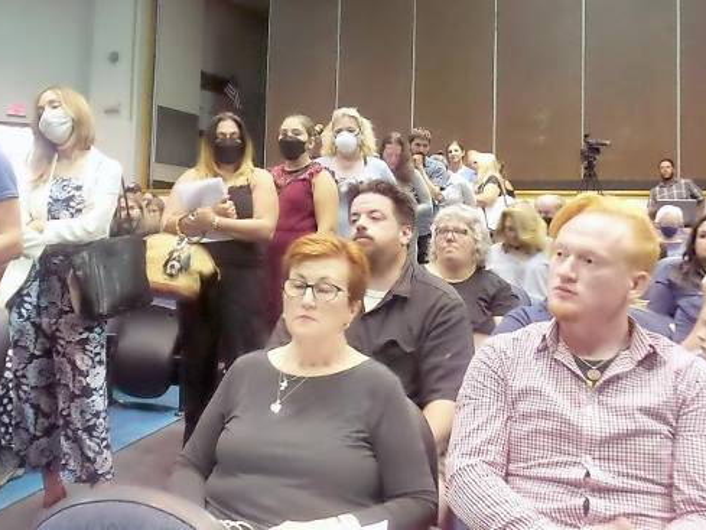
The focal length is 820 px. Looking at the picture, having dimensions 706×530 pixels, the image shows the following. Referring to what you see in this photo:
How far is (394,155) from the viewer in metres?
4.06

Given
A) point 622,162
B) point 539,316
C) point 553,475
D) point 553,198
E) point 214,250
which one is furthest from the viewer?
point 622,162

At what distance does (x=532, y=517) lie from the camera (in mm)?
1373

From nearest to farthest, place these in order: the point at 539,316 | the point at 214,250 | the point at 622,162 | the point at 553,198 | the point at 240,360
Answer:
the point at 240,360
the point at 539,316
the point at 214,250
the point at 553,198
the point at 622,162

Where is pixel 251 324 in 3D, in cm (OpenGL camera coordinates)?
(-33, -20, -270)

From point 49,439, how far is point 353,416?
1419 millimetres

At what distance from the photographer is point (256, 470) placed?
1533mm

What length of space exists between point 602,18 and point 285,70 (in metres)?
3.84

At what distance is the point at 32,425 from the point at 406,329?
1.28 m

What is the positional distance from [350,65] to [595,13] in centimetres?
292

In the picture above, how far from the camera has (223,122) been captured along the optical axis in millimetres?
2790

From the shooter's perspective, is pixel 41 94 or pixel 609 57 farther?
pixel 609 57

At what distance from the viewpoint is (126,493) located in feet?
3.62

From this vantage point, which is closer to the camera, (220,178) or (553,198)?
(220,178)

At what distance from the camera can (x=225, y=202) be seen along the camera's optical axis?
2.65 m

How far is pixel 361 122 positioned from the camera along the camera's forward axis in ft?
11.4

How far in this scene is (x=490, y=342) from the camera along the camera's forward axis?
156 cm

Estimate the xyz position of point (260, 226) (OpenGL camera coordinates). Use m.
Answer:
(-0.30, 0.13, -2.65)

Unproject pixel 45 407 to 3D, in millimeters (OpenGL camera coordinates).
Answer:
(-962, -447, -2544)

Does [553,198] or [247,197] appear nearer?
[247,197]

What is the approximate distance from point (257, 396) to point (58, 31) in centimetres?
864

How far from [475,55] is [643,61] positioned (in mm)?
1851

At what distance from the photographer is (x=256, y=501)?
151 cm
